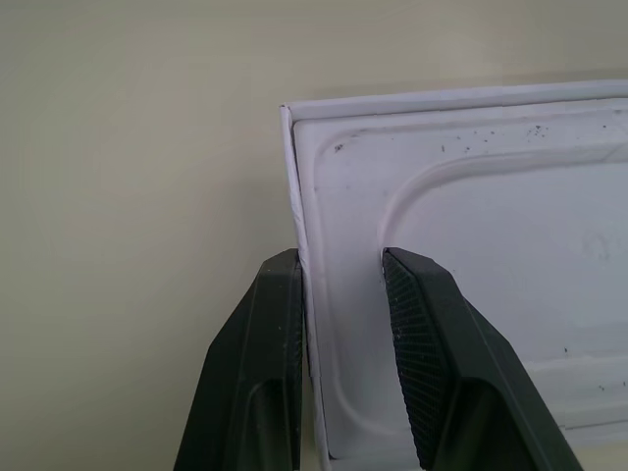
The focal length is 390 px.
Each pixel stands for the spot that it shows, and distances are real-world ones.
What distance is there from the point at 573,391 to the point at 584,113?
79mm

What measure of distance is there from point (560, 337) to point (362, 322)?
55mm

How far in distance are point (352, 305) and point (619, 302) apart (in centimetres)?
7.5

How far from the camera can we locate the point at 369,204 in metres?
0.104

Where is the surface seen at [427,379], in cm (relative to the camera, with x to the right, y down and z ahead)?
(2.0, 2.5, 6.7)

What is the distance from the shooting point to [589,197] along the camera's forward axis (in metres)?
0.113

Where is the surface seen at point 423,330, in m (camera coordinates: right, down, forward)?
(0.020, 0.017, 0.068)

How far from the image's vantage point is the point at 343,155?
0.343ft

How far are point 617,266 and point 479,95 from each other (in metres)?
0.062

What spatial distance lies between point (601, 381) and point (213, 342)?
0.101m

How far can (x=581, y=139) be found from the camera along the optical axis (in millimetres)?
114

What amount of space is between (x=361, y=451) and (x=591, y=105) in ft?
0.385

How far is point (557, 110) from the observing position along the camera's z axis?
0.372 feet

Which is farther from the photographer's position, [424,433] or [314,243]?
[314,243]

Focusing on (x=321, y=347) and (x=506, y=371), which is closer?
(x=506, y=371)

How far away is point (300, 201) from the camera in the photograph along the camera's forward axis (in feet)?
0.329

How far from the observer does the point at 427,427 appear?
6.8 centimetres

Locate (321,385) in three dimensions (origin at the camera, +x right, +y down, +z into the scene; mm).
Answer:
(3, 35, 90)

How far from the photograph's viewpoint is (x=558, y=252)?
0.109 meters

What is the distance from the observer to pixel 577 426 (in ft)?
0.322
